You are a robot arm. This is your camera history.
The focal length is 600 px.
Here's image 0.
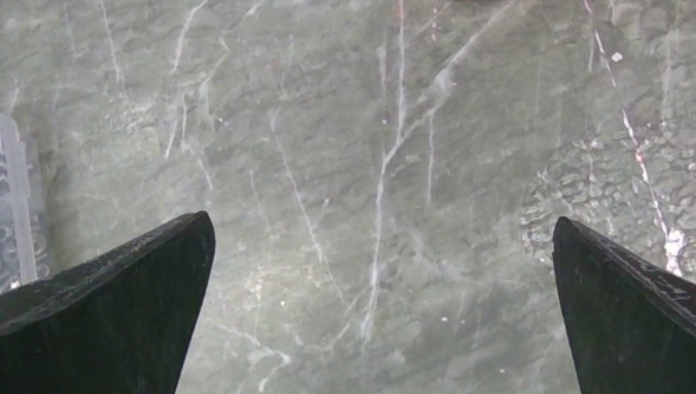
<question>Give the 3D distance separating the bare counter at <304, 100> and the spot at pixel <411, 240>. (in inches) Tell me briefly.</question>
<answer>roughly 4.4 inches</answer>
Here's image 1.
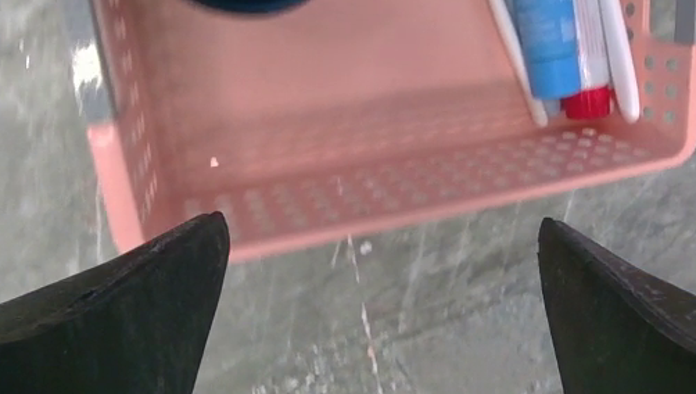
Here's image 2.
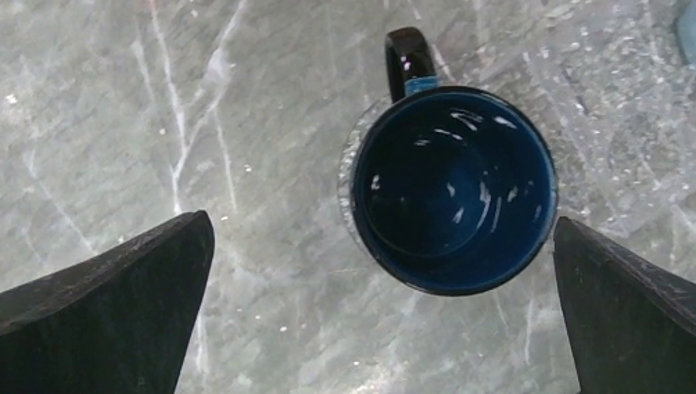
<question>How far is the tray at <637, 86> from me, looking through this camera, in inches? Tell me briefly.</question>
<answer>It's roughly 13.4 inches from the lens.</answer>
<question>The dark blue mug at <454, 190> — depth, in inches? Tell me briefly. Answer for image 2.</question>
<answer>Maybe 13.0 inches.</answer>
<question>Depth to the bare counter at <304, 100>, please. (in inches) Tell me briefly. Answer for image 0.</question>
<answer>Its depth is about 15.0 inches.</answer>
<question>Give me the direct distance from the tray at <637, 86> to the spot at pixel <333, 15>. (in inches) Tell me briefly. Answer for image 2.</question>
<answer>~7.3 inches</answer>
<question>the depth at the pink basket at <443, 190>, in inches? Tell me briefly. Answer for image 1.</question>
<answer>It's about 11.7 inches away.</answer>
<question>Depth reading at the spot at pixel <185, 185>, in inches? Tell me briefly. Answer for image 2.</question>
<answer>Roughly 13.2 inches from the viewpoint.</answer>
